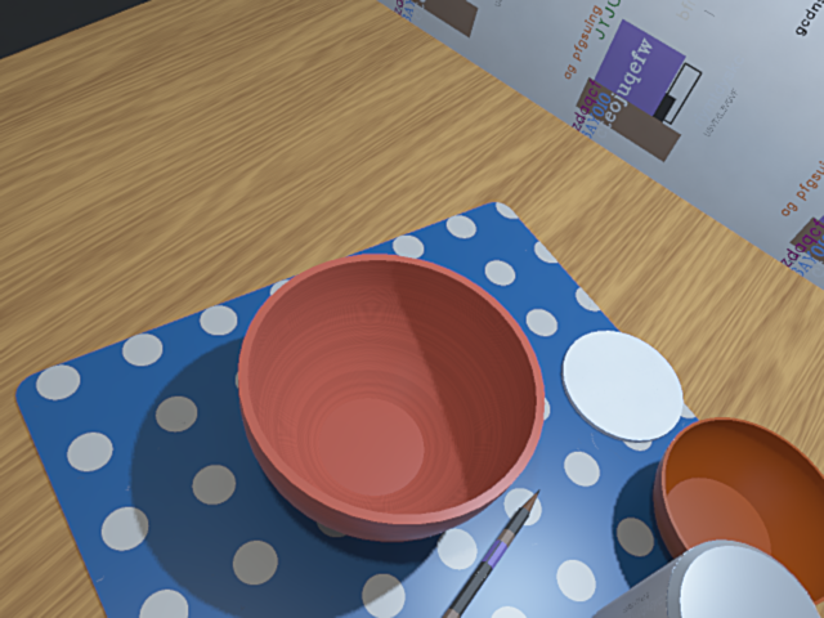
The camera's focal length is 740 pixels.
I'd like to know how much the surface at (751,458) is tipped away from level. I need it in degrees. 63
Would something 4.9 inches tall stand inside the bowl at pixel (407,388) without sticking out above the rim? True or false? false
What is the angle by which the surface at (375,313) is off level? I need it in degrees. 67
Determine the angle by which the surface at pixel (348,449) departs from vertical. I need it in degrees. 90
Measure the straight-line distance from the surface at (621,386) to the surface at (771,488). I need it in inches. 4.4
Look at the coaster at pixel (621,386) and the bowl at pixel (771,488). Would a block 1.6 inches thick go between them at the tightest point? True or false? false
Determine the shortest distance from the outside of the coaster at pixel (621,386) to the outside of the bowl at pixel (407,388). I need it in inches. 3.1
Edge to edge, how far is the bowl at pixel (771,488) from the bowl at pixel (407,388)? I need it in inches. 3.4
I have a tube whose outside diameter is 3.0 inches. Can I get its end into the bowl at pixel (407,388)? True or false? true
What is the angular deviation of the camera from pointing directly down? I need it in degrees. 38
